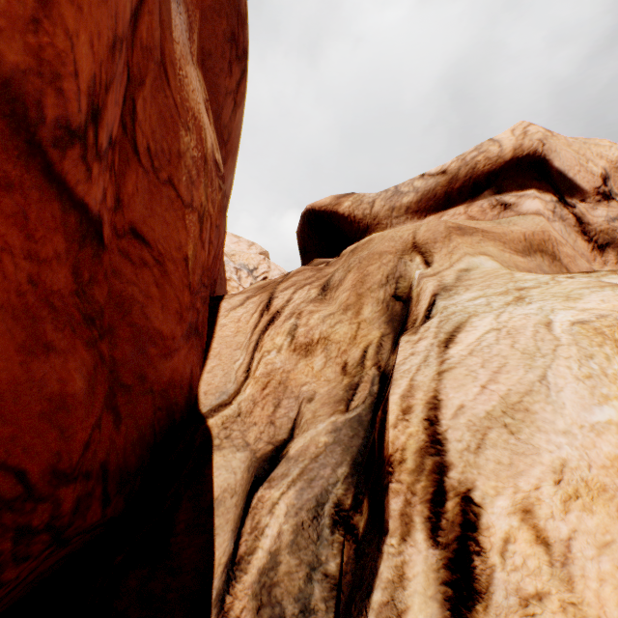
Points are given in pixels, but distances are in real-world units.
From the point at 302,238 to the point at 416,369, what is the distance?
322 inches

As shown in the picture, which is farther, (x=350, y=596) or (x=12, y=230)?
(x=350, y=596)

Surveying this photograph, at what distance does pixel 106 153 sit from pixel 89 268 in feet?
3.13

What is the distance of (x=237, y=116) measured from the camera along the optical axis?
8500mm

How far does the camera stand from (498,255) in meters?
5.38

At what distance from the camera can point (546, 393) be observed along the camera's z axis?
2354mm

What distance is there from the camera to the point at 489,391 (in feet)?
8.14

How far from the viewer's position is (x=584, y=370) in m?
2.54

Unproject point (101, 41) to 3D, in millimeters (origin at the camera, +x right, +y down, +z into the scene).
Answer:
(-1278, -1654, 1907)

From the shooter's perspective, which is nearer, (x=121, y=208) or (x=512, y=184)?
(x=121, y=208)

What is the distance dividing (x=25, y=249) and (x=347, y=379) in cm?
405

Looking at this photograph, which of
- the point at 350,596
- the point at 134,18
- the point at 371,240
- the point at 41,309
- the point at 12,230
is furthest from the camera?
the point at 371,240

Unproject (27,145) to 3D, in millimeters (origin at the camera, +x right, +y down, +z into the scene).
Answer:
(-1476, -858, 1620)

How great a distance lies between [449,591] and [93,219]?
3593 mm

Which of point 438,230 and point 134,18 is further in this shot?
point 438,230

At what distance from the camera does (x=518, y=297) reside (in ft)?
11.8

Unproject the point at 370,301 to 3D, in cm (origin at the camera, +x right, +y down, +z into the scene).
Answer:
(106, -12, 532)

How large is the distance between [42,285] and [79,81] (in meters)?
1.30

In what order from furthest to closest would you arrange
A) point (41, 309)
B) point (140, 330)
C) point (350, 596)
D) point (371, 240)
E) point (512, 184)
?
point (512, 184) > point (371, 240) > point (140, 330) > point (350, 596) > point (41, 309)

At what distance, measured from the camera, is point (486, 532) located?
1.93 meters

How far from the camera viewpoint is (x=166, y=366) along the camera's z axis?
160 inches

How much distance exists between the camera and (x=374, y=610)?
210cm

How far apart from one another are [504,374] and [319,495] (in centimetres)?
245
